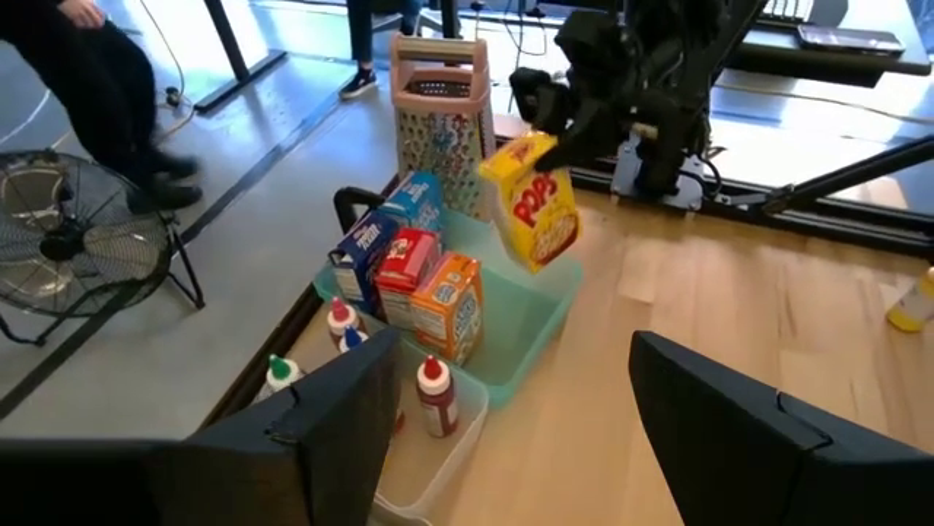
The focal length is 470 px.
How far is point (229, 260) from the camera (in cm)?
184.0
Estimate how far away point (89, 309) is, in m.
1.552
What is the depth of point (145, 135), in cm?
189.1
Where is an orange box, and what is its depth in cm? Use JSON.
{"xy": [448, 304], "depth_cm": 42.5}
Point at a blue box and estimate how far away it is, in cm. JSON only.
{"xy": [383, 233], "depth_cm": 49.3}
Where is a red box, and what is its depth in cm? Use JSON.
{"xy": [406, 263], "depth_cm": 45.5}
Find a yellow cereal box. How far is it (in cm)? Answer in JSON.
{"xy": [533, 219], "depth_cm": 44.4}
